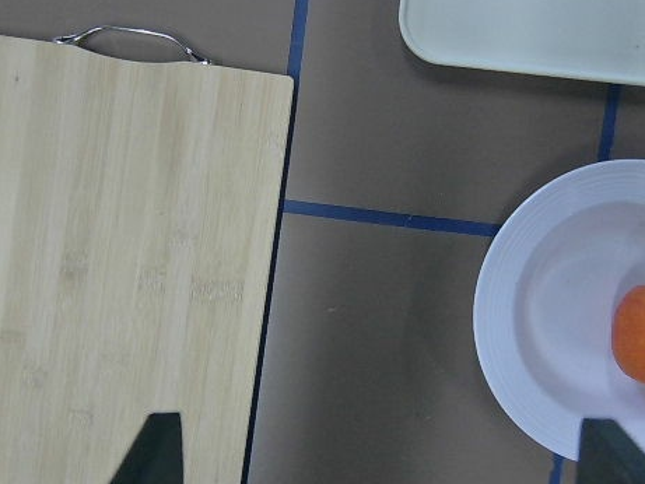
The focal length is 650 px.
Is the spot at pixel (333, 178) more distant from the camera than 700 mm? No.
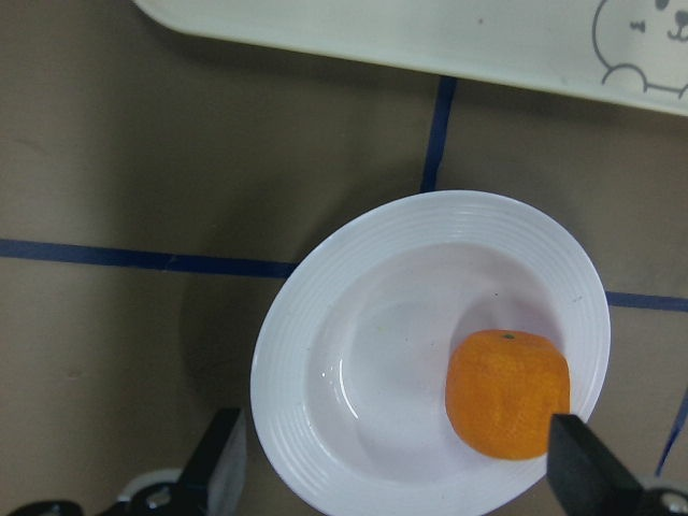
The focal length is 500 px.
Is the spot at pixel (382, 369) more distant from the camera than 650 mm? No.
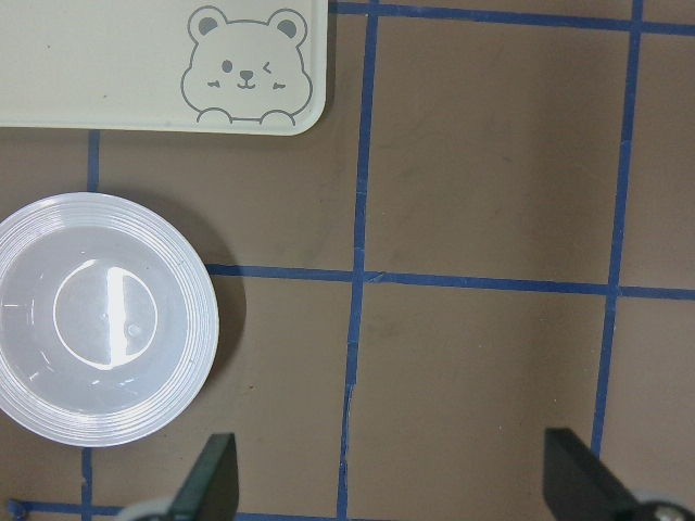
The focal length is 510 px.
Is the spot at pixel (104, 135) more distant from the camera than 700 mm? No.
